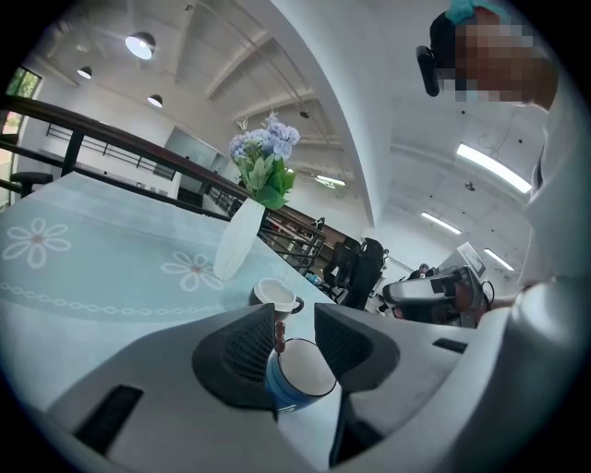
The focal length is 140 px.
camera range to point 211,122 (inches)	138.6
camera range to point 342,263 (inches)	86.4
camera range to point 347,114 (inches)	46.4
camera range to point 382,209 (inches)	166.4
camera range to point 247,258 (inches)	21.0
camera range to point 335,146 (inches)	134.1
